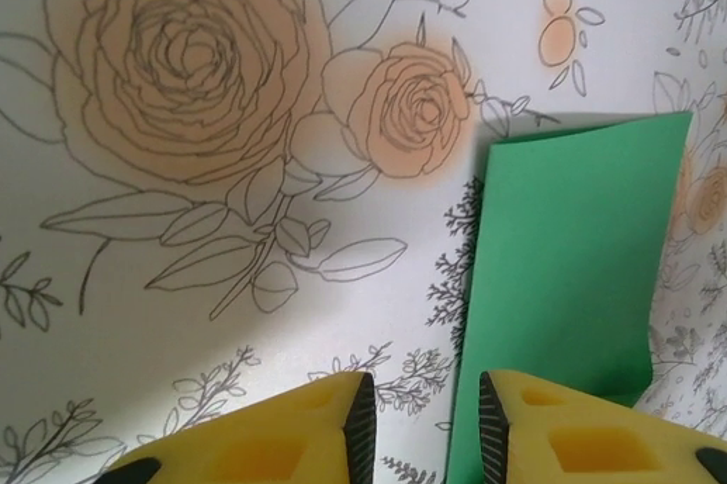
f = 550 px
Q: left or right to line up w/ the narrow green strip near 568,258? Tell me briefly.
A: My answer: right.
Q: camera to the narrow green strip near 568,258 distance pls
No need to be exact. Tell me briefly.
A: Estimated at 6 inches.
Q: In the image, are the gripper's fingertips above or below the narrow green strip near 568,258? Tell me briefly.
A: The gripper's fingertips appear below the narrow green strip near 568,258 in the image.
